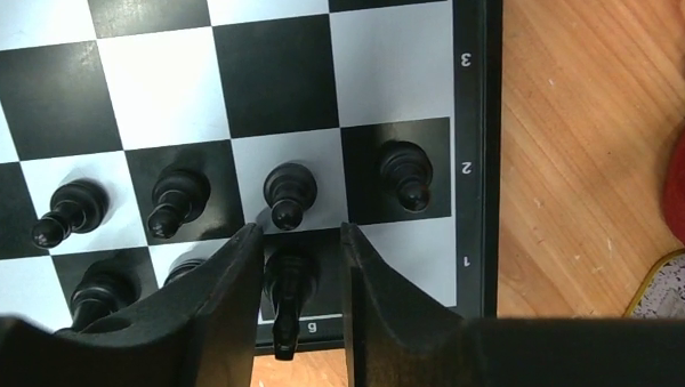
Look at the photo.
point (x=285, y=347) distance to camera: 139 mm
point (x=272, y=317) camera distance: 164 mm
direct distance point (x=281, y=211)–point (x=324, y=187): 19 mm
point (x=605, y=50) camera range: 151 mm
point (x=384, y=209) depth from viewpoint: 150 mm
